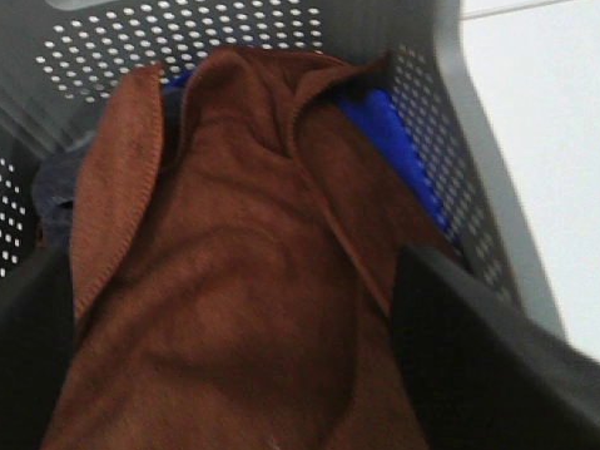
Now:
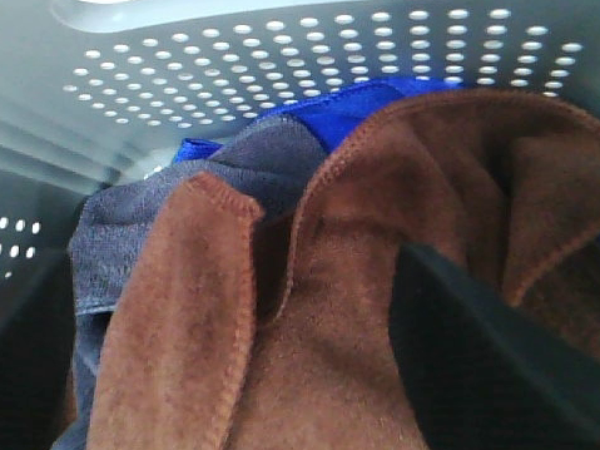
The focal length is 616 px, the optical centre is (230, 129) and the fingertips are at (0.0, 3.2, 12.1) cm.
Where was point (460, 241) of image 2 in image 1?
[269, 108]
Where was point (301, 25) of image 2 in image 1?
[177, 4]
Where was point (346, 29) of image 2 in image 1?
[201, 6]
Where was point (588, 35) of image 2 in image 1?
[318, 1]
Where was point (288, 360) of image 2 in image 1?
[185, 183]
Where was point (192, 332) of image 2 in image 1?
[130, 145]
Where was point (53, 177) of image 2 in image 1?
[22, 137]
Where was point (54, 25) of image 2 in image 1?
[39, 4]
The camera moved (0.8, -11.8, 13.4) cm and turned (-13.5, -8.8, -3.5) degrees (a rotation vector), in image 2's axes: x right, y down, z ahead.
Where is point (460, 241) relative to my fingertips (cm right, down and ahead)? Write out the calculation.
In image 1: (269, 108)
Lens distortion: small
Corrected for the turn = (269, 108) rotated by (13.5, 8.8, 3.5) degrees = (375, -38)
Disparity in y = -38 - 241 = -279 px
Pixels from centre = -38 - 129 = -167 px
Depth = (focal length × move down - pixels from centre × move ahead) / disparity = (616 × (-11.8) - (-167) × 13.4) / (-279) = (-7268.8 - (-2237.8)) / (-279) = -5031 / (-279) = 18.0 cm
Right of the camera = (x - centre x) × depth / focal length = (460 - 230) × 18.0 / 616 = 6.7 cm
Down from the camera = (y - centre y) × depth / focal length = (241 - 129) × 18.0 / 616 = 3.3 cm
From the fingertips = (right, down, depth) - fingertips = (6.7, 3.3, 18.0) - (0.0, 3.2, 12.1) = (6.7, 0.1, 5.9) cm
Would closing now pinch that exact spot? no
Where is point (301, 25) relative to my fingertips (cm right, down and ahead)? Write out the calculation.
In image 1: (177, 4)
Lens distortion: small
Corrected for the turn = (177, 4) rotated by (13.5, 8.8, 3.5) degrees = (285, -158)
Disparity in y = -158 - 25 = -183 px
Pixels from centre = -158 - 129 = -287 px
Depth = (focal length × move down - pixels from centre × move ahead) / disparity = (616 × (-11.8) - (-287) × 13.4) / (-183) = (-7268.8 - (-3845.8)) / (-183) = -3423 / (-183) = 18.7 cm
Right of the camera = (x - centre x) × depth / focal length = (301 - 230) × 18.7 / 616 = 2.2 cm
Down from the camera = (y - centre y) × depth / focal length = (25 - 129) × 18.7 / 616 = -3.2 cm
From the fingertips = (right, down, depth) - fingertips = (2.2, -3.2, 18.7) - (0.0, 3.2, 12.1) = (2.2, -6.4, 6.6) cm
Would closing now pinch that exact spot? no
